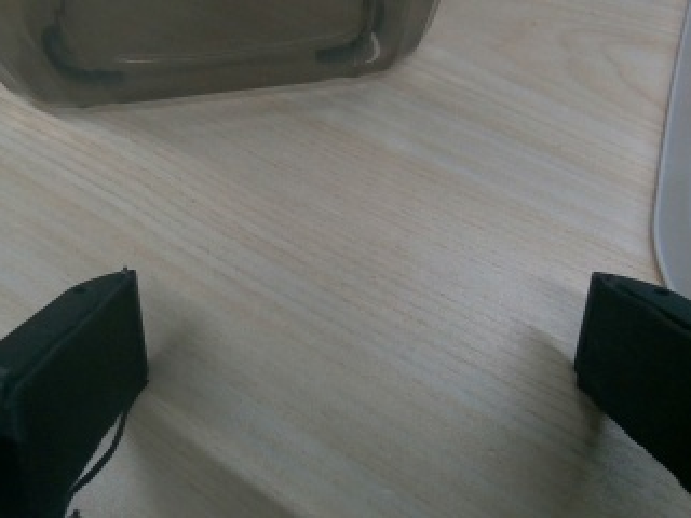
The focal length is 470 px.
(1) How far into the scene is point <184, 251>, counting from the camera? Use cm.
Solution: It's roughly 10.9 centimeters from the lens.
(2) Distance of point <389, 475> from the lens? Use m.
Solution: Looks like 0.090 meters.
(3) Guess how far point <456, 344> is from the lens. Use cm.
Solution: 10.2 centimeters from the camera.
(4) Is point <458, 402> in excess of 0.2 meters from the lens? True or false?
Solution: False.
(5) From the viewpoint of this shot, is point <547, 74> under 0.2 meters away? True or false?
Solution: True.
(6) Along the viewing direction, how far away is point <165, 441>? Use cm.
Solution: Point <165, 441> sits about 9.0 centimeters away.
